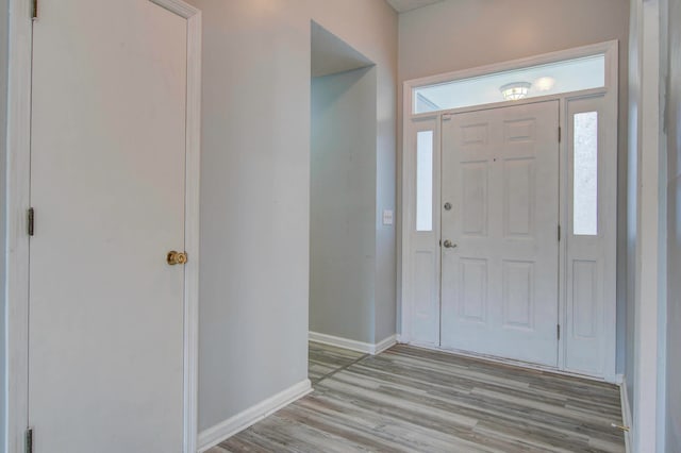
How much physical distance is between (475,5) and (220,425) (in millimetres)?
3662

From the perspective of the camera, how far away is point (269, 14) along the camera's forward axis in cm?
234

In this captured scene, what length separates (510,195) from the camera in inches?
128

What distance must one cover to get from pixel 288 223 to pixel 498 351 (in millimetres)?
2109

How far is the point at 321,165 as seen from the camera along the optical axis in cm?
378

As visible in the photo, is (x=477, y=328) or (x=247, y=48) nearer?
(x=247, y=48)

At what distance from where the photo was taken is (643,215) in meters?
1.53

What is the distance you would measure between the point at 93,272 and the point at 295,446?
4.19ft

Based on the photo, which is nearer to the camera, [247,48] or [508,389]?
[247,48]

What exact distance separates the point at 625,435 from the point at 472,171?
2.08 m

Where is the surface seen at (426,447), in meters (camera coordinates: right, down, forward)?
(0.43, 1.12, 2.02)

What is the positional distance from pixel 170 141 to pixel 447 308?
269cm

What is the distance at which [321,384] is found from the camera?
2814 millimetres

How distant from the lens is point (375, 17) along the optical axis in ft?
11.2

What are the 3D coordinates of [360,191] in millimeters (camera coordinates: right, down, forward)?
(175, -308, 3541)

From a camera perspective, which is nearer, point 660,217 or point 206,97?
point 660,217

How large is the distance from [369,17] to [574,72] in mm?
1674

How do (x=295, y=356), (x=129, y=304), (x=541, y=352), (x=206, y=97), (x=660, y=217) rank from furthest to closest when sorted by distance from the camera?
(x=541, y=352) > (x=295, y=356) > (x=206, y=97) > (x=129, y=304) > (x=660, y=217)

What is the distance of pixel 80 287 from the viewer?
58.3 inches

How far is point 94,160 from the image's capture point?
4.96 ft

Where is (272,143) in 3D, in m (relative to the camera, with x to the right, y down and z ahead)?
(-0.41, -0.50, 2.40)

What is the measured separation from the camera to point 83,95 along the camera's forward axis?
1474 millimetres

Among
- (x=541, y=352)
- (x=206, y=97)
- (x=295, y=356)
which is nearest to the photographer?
(x=206, y=97)
